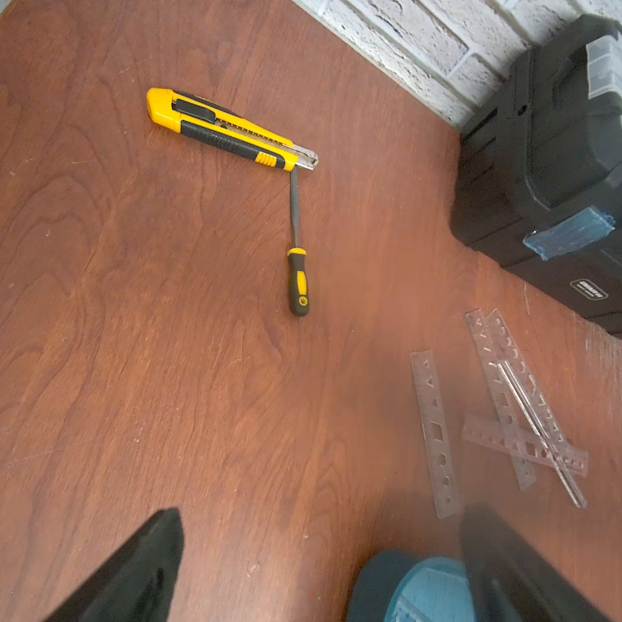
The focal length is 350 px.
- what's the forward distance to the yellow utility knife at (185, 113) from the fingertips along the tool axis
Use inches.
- 11.3 inches.
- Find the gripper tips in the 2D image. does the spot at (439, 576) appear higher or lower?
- Lower.
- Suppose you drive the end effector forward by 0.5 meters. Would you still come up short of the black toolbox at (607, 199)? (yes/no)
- No.
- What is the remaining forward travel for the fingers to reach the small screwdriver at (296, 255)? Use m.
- 0.257 meters.
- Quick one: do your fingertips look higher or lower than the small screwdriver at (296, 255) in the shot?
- Lower.
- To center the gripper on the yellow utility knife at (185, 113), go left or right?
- Left.
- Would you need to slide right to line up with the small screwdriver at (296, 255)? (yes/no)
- No.
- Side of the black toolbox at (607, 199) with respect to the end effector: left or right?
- Right.
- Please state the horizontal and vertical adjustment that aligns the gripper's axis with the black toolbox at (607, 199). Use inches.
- Right: 11.1 inches / up: 1.1 inches.
